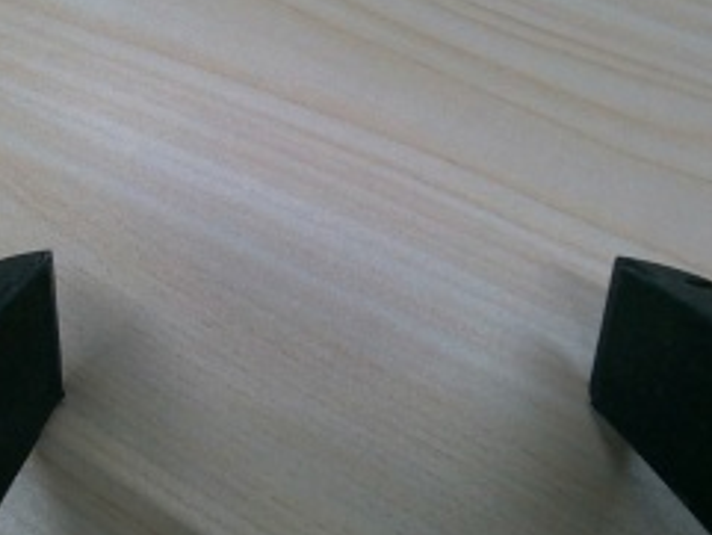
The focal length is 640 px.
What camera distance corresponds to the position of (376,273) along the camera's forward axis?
113 mm

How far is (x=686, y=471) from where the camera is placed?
78mm

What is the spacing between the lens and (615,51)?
142 mm

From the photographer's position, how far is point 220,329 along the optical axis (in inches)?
4.11

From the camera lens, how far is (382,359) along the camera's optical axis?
10.6cm

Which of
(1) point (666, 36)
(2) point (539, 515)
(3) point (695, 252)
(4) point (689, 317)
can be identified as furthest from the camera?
(1) point (666, 36)

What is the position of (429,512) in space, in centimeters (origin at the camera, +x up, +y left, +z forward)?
(-3.5, -1.0, 9.7)

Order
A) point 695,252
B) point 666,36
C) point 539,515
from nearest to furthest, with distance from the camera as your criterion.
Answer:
point 539,515 → point 695,252 → point 666,36

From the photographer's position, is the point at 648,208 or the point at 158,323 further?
the point at 648,208

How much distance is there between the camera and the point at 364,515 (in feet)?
0.31

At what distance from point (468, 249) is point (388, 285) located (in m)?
0.02

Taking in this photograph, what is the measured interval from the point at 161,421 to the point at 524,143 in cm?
8.5

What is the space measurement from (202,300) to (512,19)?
9.2cm

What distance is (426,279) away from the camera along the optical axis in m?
0.11

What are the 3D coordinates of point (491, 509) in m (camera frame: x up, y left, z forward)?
(-0.035, -0.019, 0.098)

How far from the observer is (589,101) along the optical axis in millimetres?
135

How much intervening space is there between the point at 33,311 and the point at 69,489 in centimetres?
3.4

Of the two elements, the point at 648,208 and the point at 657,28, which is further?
the point at 657,28

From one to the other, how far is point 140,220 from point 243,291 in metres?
0.02

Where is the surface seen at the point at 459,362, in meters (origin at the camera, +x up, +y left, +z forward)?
(-0.015, -0.016, 0.107)

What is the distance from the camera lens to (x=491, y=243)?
11.8cm

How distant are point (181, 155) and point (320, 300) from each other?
3.9cm

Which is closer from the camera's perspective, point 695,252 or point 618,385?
point 618,385
